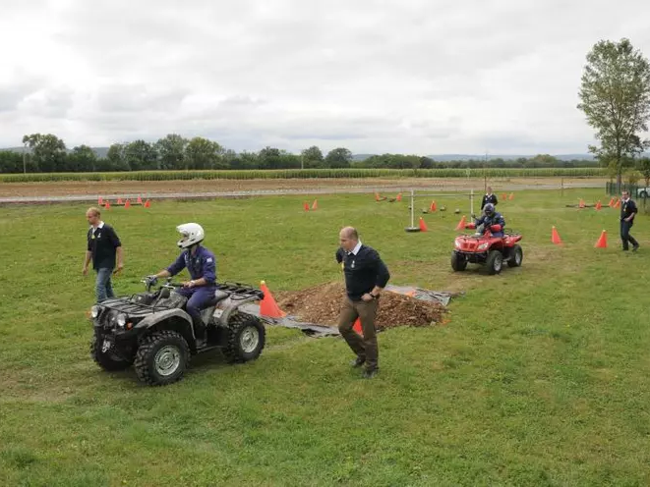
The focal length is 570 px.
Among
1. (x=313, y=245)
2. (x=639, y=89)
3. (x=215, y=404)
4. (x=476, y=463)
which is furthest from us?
(x=639, y=89)

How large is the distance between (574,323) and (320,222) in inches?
663

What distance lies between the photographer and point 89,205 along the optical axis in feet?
112

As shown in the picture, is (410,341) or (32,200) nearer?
(410,341)

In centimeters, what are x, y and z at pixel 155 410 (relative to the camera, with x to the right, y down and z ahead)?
(-191, 190, 645)

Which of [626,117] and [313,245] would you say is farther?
[626,117]

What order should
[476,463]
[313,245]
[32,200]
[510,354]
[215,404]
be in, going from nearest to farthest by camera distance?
[476,463] → [215,404] → [510,354] → [313,245] → [32,200]

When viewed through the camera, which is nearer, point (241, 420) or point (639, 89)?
point (241, 420)

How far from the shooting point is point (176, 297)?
7.76 meters

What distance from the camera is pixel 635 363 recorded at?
26.4 feet

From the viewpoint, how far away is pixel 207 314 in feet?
25.7

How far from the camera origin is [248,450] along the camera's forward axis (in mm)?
5605

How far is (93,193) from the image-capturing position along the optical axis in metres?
45.3

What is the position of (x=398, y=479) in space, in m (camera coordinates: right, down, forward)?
(0.65, 2.10, 5.09)

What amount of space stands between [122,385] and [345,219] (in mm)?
20588

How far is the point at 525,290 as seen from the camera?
41.6 feet

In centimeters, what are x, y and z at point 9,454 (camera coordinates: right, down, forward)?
(-296, 198, 532)

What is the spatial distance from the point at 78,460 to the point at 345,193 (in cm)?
4215

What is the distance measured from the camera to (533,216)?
29.8 metres

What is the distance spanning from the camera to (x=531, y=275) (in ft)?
47.5

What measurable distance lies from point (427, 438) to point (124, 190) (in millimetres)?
49428

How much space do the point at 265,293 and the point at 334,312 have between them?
1310 mm

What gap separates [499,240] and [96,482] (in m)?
11.9
